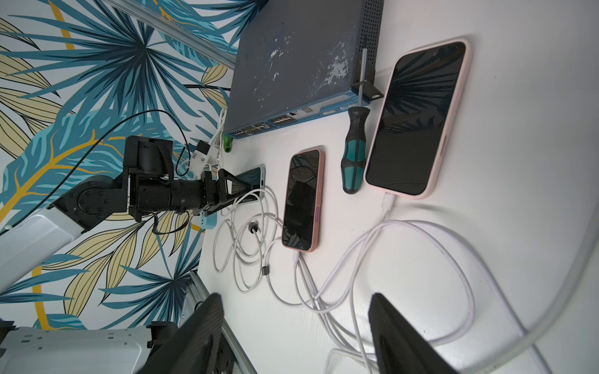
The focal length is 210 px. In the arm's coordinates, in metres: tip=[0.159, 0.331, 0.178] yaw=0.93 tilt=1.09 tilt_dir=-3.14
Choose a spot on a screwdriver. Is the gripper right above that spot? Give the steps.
Screwdriver: at (354, 157)
Going straight down, the gripper lands at: (428, 282)
Gap right in the image ~ -0.048 m
Gap up in the image ~ 0.129 m
Image right, in the arm's axes = (cos(yaw), sin(yaw)) = (cos(0.93), sin(0.93)) = (0.598, 0.802)
Image up, in the arm's axes = (-sin(yaw), cos(yaw)) = (-0.802, 0.598)
Move = gap right * image right + gap up * image up = -0.048 * (0.598, 0.802) + 0.129 * (-0.802, 0.598) = (-0.132, 0.039) m
Goal = tip + move = (0.159, 0.331) + (-0.132, 0.039) = (0.027, 0.370) m
Length of the move = sqrt((-0.132)**2 + 0.039**2) = 0.138 m
Lined up (within 0.02 m)? 0.138 >= 0.02, so no
